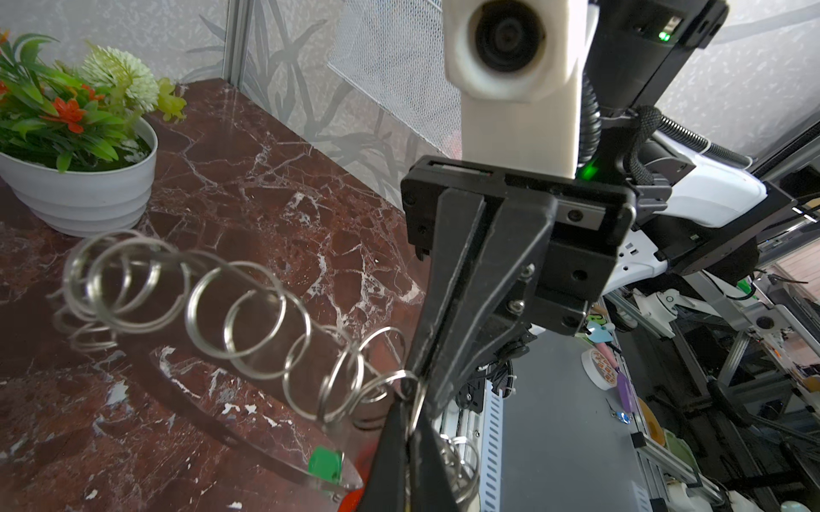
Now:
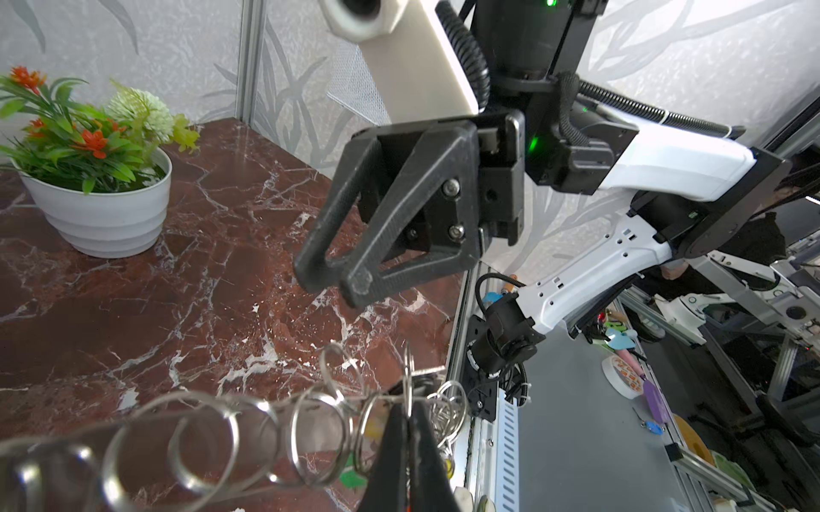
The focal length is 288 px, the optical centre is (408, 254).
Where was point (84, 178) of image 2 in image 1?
[58, 153]
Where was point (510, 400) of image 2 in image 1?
[496, 391]
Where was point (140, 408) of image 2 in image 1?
[131, 402]
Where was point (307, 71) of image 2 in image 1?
[304, 34]
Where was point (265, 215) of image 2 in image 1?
[257, 193]
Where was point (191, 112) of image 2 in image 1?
[173, 69]
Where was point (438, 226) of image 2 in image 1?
moved
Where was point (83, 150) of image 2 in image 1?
[57, 123]
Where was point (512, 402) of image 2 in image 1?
[498, 393]
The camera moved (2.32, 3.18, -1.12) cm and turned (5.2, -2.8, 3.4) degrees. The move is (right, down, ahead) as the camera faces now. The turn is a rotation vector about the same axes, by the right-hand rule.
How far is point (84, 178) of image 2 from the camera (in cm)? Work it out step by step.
Same point in image 1: (58, 153)
Lens distortion: small
Without the rotation = (58, 153) rotated by (-5.2, 2.8, -3.4) degrees = (94, 205)
Disparity in y = 205 - 178 = 27 px
Pixels from centre = 205 - 254 = -49 px
Depth = (focal length × move down - pixels from centre × move ahead) / disparity = (288 × 3.18 - (-49) × (-1.12)) / 27 = (915.84 - 54.88) / 27 = 860.96 / 27 = 31.9 cm
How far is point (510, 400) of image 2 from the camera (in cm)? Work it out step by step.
Same point in image 1: (496, 391)
Lens distortion: small, but non-square pixels can throw off triangulation
Estimated depth ≈ 52.1 cm
